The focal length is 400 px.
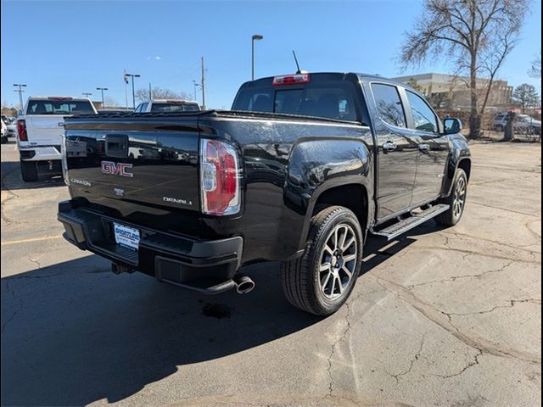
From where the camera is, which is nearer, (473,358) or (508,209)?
(473,358)

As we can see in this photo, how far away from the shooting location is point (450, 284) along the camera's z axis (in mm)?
4117

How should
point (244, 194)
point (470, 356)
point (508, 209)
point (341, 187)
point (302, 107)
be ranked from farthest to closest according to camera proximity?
point (508, 209), point (302, 107), point (341, 187), point (470, 356), point (244, 194)

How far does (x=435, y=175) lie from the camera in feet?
17.4

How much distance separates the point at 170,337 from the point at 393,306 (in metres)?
1.94

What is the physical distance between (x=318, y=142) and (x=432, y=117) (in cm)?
316

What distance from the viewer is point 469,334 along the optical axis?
10.5ft

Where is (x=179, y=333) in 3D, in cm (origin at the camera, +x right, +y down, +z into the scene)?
(-72, 102, 314)

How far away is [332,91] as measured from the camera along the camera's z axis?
4070 millimetres

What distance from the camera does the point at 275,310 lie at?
352cm

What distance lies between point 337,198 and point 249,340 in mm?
1430

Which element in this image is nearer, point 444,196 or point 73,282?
point 73,282

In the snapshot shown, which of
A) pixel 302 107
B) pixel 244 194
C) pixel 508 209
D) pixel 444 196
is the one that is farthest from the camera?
pixel 508 209

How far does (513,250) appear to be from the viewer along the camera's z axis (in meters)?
5.18

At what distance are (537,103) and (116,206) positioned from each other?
4562cm

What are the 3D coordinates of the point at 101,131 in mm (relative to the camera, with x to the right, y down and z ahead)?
(-1286, -542, 3043)

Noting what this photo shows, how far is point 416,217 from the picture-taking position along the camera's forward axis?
4.88 meters

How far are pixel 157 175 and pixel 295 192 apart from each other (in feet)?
3.07

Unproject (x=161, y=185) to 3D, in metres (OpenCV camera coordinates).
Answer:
(-0.72, -0.12, 2.63)

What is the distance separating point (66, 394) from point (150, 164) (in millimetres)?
1497

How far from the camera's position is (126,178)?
2.87 meters

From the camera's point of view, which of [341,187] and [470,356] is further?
[341,187]

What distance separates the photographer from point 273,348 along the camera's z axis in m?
2.97
